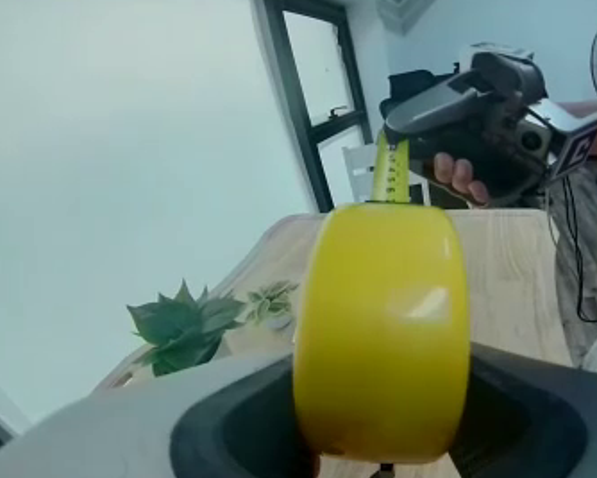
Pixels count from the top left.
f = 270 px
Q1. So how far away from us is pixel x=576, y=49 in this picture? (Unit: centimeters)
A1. It's 124.2 cm away.

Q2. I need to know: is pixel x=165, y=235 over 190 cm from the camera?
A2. nope

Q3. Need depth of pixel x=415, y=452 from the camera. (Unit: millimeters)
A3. 67 mm, roughly.

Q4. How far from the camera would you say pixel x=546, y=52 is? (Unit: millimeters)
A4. Looks like 1444 mm.

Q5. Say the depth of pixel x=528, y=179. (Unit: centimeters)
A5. Depth: 16.8 cm.

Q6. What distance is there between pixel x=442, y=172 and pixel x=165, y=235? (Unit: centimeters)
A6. About 95.7 cm.

